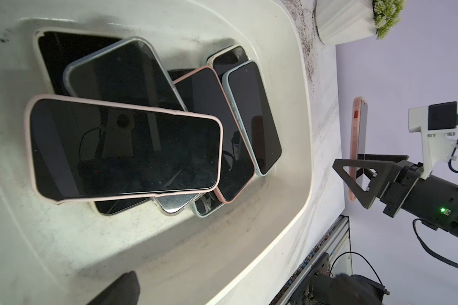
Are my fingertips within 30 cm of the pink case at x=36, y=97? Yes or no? yes
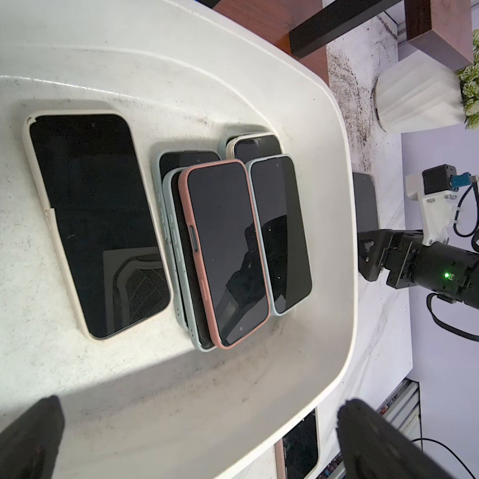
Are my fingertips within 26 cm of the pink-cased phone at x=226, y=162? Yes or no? yes
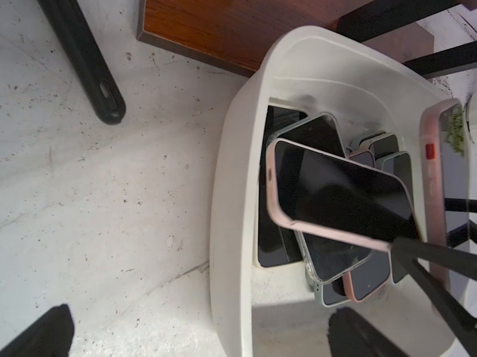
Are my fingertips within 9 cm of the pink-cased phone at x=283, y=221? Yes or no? no
